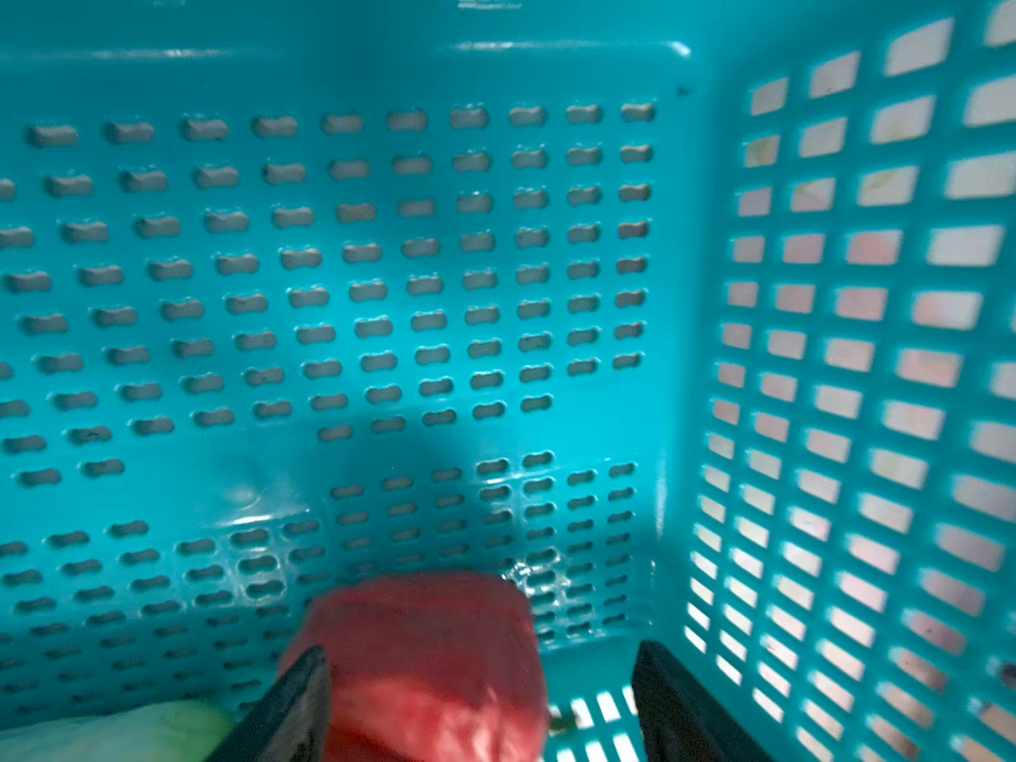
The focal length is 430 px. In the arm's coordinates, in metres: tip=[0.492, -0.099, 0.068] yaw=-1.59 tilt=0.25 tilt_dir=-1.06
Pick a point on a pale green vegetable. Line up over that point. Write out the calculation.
Pale green vegetable: pixel (178, 731)
Spot straight below the gripper: (444, 525)
Error right in the picture: about -0.081 m
Error up in the picture: about -0.041 m
Picture right, in the arm's axes = (cos(yaw), sin(yaw)) = (cos(-1.59), sin(-1.59)) = (-0.019, -1.000)
Picture up, in the arm's axes = (-sin(yaw), cos(yaw)) = (1.000, -0.019)
Move = error right * picture right + error up * picture up = -0.081 * (-0.019, -1.000) + (-0.041) * (1.000, -0.019) = (-0.039, 0.082) m
Goal = tip + move = (0.492, -0.099) + (-0.039, 0.082) = (0.453, -0.017) m
Length of the move = sqrt((-0.039)^2 + 0.082^2) = 0.091 m
Lined up before moving (within 0.02 m)? 0.091 >= 0.02, so no
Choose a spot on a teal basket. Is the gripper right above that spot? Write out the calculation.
Teal basket: pixel (622, 305)
Spot straight below the gripper: (444, 525)
Error right in the picture: about 0.057 m
Error up in the picture: about 0.066 m
Picture right, in the arm's axes = (cos(yaw), sin(yaw)) = (cos(-1.59), sin(-1.59)) = (-0.019, -1.000)
Picture up, in the arm's axes = (-sin(yaw), cos(yaw)) = (1.000, -0.019)
Move = error right * picture right + error up * picture up = 0.057 * (-0.019, -1.000) + 0.066 * (1.000, -0.019) = (0.065, -0.058) m
Goal = tip + move = (0.492, -0.099) + (0.065, -0.058) = (0.557, -0.157) m
Length of the move = sqrt(0.065^2 + (-0.058)^2) = 0.087 m
Lined up (within 0.02 m)? 0.087 >= 0.02, so no
